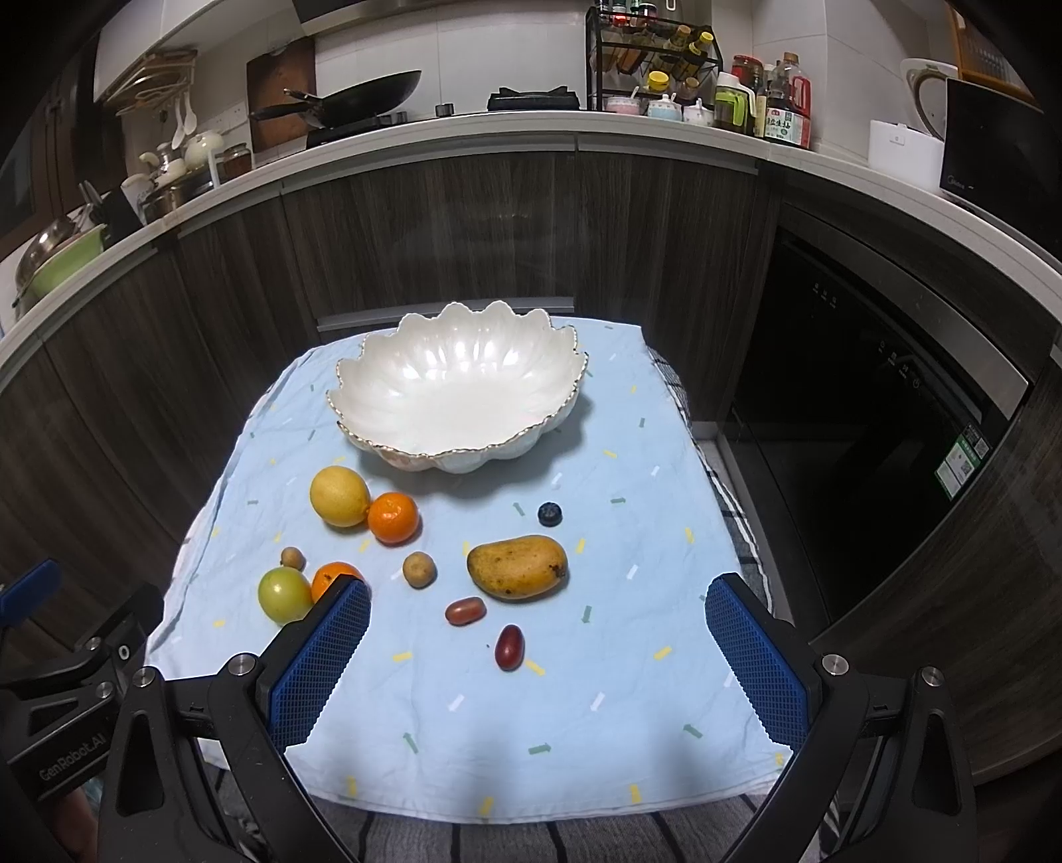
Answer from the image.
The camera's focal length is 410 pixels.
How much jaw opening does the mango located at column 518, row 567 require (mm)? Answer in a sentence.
A gripper closing on the mango located at column 518, row 567 needs an opening of about 48 mm.
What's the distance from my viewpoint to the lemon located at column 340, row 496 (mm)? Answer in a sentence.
The distance between the lens and the lemon located at column 340, row 496 is 327 mm.
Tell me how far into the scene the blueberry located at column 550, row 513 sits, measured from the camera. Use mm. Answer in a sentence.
Seen from the camera, the blueberry located at column 550, row 513 lies at a depth of 351 mm.
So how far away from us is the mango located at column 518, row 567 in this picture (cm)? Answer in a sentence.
Seen from the camera, the mango located at column 518, row 567 lies at a depth of 29.0 cm.
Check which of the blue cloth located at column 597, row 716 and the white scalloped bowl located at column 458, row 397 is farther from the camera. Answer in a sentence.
Between the blue cloth located at column 597, row 716 and the white scalloped bowl located at column 458, row 397, the more distant from the lens is the white scalloped bowl.
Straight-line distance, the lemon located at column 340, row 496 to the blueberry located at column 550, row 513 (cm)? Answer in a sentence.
The 3D distance between the lemon located at column 340, row 496 and the blueberry located at column 550, row 513 comes to 18.5 cm.
